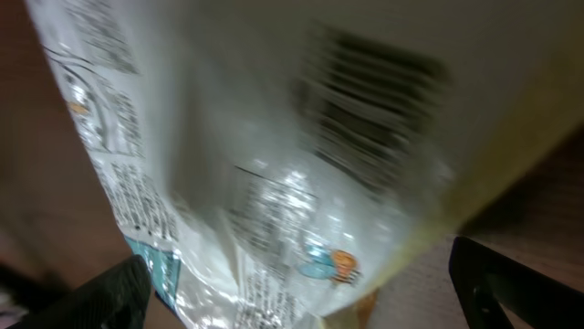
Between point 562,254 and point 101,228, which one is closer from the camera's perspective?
point 562,254

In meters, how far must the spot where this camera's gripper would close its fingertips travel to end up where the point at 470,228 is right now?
0.06

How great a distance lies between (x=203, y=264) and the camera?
0.379ft

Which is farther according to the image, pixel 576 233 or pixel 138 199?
pixel 138 199

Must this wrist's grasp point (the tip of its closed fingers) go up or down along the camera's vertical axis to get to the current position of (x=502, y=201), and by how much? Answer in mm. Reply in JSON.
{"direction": "up", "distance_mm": 23}

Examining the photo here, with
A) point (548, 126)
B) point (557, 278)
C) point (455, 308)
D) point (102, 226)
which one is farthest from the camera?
point (102, 226)

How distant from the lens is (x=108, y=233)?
0.22 m

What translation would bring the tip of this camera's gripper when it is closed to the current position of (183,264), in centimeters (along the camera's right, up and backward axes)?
(-4.4, -0.7, -2.8)

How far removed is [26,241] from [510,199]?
446 millimetres

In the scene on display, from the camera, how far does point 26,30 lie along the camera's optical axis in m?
0.14

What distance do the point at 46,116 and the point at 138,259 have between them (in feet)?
0.45

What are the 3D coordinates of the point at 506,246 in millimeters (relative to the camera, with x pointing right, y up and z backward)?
(71, -27, -95)

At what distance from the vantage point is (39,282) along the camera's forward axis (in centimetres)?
41.1

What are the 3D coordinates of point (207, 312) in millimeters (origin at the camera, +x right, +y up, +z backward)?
(-38, -69, -136)

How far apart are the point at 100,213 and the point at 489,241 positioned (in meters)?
0.23

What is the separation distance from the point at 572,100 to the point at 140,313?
0.13 metres

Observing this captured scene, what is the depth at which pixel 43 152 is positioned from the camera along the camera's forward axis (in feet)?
0.65

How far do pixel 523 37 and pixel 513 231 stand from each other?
5.9cm

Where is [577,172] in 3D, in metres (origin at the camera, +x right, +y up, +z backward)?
(0.075, -0.002, -0.076)

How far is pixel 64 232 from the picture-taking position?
0.26m

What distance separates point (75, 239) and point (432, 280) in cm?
28.8

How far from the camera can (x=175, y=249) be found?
0.391ft

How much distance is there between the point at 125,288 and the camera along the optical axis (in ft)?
0.27

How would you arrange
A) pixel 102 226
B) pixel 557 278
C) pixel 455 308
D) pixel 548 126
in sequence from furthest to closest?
pixel 102 226, pixel 455 308, pixel 557 278, pixel 548 126

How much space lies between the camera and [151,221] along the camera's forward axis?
115 mm

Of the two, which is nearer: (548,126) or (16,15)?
(548,126)

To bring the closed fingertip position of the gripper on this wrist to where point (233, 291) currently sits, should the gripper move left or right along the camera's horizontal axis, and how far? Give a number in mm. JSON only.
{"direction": "left", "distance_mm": 22}
